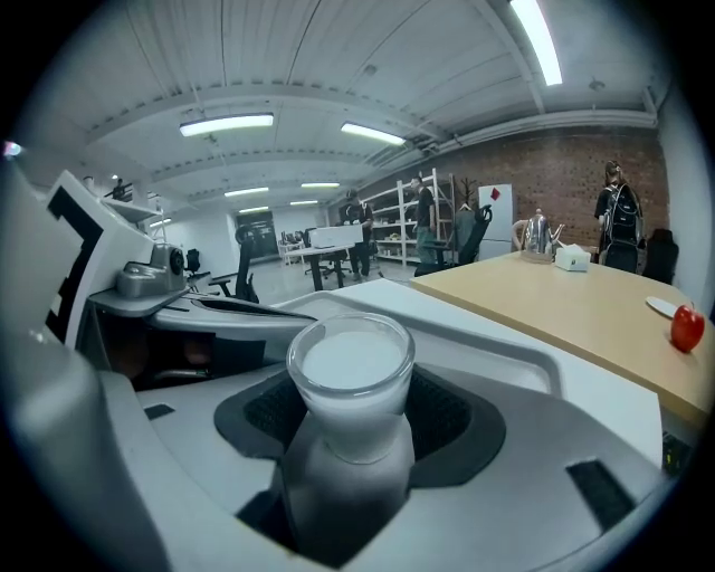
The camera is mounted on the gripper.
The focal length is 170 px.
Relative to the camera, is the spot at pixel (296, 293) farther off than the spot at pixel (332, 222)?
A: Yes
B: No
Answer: B
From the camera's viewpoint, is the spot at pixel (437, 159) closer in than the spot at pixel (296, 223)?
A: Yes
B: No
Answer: A
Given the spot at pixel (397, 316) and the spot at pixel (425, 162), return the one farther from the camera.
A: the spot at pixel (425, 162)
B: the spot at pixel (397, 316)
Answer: A
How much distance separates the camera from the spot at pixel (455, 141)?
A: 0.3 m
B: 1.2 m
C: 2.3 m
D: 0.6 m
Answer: C
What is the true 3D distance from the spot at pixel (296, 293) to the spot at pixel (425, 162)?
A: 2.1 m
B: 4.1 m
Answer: B
